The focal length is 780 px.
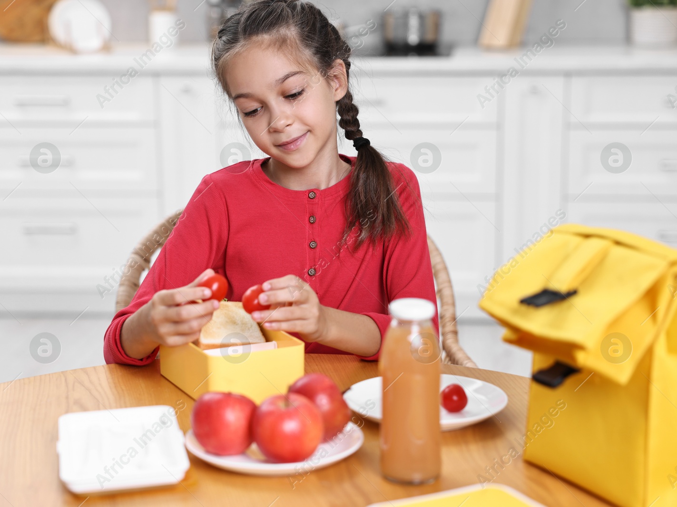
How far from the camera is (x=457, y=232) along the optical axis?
2.79 m

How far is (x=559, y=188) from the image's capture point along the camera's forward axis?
8.92 ft

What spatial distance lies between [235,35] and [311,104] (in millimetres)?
167

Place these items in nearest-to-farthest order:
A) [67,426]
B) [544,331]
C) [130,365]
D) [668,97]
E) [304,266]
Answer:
[544,331], [67,426], [130,365], [304,266], [668,97]

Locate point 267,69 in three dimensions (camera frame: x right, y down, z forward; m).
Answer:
(-0.11, -0.28, 1.20)

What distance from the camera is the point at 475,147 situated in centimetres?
271

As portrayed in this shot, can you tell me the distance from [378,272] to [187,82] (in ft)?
5.24

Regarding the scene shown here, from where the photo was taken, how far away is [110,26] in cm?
322

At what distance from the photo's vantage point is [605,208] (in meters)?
2.71

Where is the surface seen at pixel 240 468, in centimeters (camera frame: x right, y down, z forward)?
(-9, 20, 74)

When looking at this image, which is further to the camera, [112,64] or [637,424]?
[112,64]

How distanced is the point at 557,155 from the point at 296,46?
1.64m

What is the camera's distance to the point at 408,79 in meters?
2.67

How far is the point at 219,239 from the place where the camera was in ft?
4.42

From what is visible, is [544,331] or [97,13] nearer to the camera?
[544,331]

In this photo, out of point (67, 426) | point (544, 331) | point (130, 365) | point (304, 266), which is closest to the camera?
point (544, 331)

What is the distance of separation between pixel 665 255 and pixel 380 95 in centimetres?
212

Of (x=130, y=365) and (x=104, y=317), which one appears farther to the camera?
(x=104, y=317)

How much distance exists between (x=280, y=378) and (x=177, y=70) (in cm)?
202

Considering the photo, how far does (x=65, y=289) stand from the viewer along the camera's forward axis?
288 centimetres

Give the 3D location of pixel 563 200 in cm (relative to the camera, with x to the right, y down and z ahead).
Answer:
(78, -18, 273)

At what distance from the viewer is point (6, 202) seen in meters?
2.80

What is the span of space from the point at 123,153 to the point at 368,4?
3.91 feet
